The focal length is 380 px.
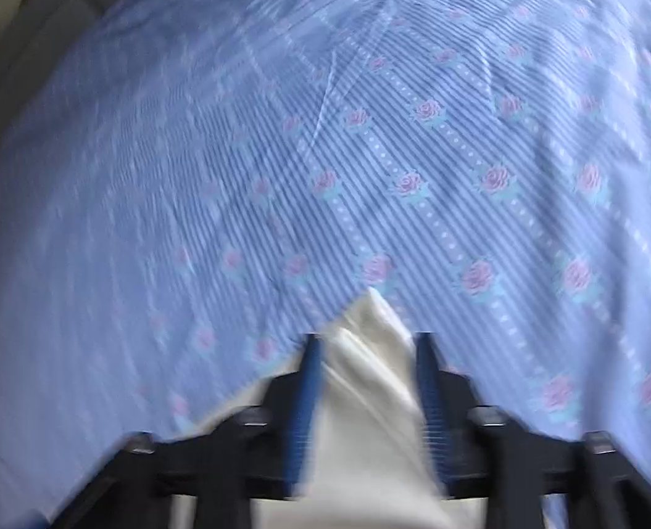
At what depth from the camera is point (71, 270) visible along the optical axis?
0.447m

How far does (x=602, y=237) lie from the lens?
18.5 cm

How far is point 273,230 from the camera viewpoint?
30.4 centimetres

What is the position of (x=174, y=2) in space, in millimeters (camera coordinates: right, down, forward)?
(-368, -589, 675)

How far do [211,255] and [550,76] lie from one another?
0.323 metres

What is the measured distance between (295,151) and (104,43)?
878mm

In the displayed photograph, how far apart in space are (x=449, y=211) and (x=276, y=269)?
13.5 centimetres

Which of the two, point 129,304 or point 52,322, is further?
point 52,322

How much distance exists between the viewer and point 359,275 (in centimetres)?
25.5

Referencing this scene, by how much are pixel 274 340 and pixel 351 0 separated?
0.404m

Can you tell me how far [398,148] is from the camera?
0.906 feet

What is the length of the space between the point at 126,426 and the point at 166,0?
2.918 feet

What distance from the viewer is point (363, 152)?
0.949ft

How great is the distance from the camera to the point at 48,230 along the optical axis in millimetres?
547

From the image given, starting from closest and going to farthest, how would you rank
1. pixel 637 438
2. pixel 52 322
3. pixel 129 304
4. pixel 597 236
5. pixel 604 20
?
1. pixel 637 438
2. pixel 597 236
3. pixel 604 20
4. pixel 129 304
5. pixel 52 322

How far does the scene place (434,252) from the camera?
0.775 ft

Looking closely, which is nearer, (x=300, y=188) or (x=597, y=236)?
(x=597, y=236)

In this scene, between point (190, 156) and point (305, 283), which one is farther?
point (190, 156)

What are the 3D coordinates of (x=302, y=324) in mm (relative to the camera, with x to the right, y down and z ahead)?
(-16, 42, 263)

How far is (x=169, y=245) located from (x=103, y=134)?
377mm

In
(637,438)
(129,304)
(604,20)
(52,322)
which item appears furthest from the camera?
(52,322)

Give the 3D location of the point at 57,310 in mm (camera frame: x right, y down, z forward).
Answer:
(-379, 70, 436)

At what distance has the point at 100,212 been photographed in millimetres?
455
